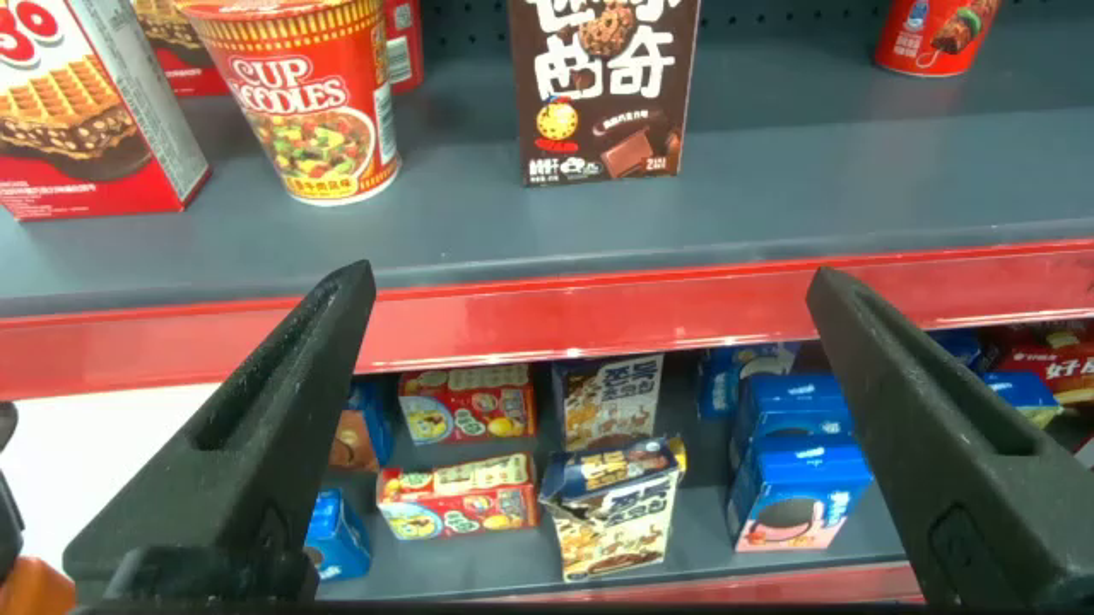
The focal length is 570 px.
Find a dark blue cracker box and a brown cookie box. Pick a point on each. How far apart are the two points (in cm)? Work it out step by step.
Dark blue cracker box: at (335, 544), depth ≈ 52.5 cm
Brown cookie box: at (602, 53), depth ≈ 27.7 cm
Difference in the image plane ≈ 40.7 cm
Depth difference = 52.5 - 27.7 = 24.8 cm
Straight-line distance = √(difference in the image plane² + depth difference²) = √(40.7² + 24.8²) = 47.7 cm
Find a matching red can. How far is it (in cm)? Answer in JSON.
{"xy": [935, 28], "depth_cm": 39.9}
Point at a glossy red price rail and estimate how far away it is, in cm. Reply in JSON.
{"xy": [541, 318], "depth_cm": 26.7}
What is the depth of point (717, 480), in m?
0.613
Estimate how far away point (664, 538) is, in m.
0.538
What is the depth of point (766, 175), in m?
0.329
